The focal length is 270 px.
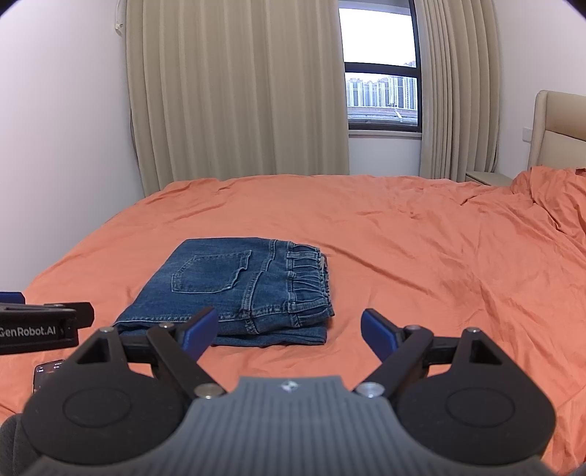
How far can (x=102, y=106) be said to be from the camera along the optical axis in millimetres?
1262

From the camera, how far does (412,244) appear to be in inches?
22.12

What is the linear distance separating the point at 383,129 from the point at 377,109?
0.17 metres

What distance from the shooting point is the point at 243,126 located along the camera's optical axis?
1630 mm

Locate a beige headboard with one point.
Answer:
(560, 128)

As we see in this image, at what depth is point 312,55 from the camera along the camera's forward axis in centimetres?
139.0

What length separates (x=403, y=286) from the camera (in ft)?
1.45

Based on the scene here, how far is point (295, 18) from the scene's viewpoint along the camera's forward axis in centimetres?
126.0

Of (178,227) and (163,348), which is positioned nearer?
(163,348)

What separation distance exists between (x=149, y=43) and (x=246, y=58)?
2.530 feet

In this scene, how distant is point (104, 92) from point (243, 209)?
1.50 m

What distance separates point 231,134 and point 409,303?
1.61 meters

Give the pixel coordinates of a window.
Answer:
(381,95)

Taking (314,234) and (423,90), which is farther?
(423,90)

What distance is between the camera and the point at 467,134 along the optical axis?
5.192ft

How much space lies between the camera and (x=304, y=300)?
1.170ft

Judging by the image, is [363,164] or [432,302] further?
[363,164]

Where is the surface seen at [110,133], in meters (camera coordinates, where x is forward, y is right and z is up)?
(1.389, -1.222, 0.760)

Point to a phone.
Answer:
(46, 374)

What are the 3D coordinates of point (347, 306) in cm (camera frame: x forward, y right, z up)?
(40.8, 8.0, -8.9)
